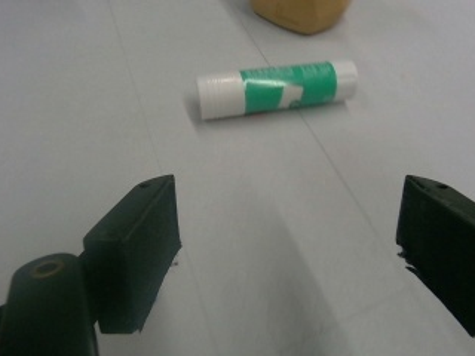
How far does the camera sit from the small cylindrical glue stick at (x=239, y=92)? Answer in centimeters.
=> 18.1 cm
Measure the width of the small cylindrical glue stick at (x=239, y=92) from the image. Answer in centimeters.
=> 2.4 cm
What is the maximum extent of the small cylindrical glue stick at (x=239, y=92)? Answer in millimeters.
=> 94 mm
